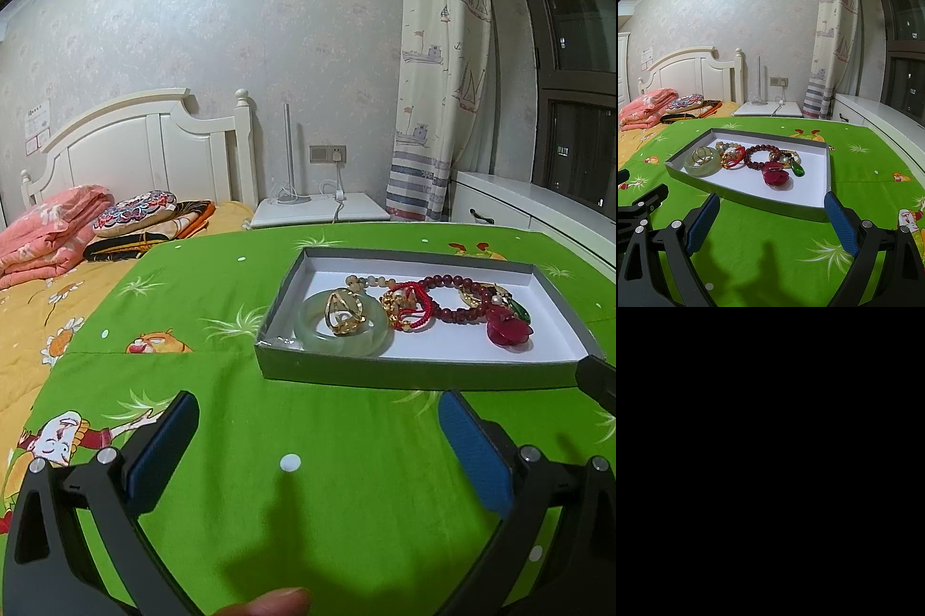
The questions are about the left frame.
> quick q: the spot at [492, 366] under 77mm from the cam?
no
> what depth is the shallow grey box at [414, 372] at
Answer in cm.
18.3cm
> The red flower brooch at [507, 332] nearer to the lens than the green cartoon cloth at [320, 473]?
no
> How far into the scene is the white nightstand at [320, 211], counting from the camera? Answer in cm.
111.0cm
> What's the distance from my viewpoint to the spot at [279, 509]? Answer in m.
0.132m
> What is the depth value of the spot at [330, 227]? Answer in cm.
47.7cm
